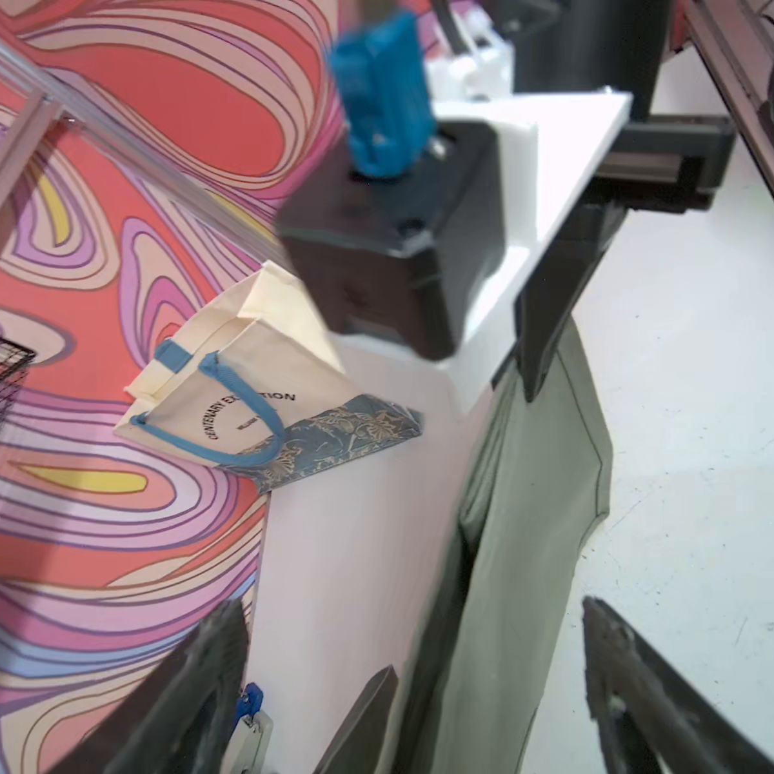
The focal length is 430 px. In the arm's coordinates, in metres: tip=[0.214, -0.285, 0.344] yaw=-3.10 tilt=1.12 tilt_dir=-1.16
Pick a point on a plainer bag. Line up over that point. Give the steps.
Plainer bag: at (248, 401)
Going straight down, the gripper lands at: (681, 640)
Error right in the image ≈ -0.341 m
Error up in the image ≈ 0.224 m
Image right, in the arm's axes = (cos(yaw), sin(yaw)) = (cos(-3.10), sin(-3.10)) = (-0.999, -0.042)
Image up, in the arm's axes = (-sin(yaw), cos(yaw)) = (0.042, -0.999)
Move = error right × image right + error up × image up = -0.341 × (-0.999, -0.042) + 0.224 × (0.042, -0.999) = (0.350, -0.209) m
Target = tip + move = (0.214, -0.285) + (0.350, -0.209) = (0.564, -0.494) m
Length of the move = √(0.350² + (-0.209)²) = 0.408 m
Lined up to begin with (within 0.02 m)? 0.408 ≥ 0.02, so no
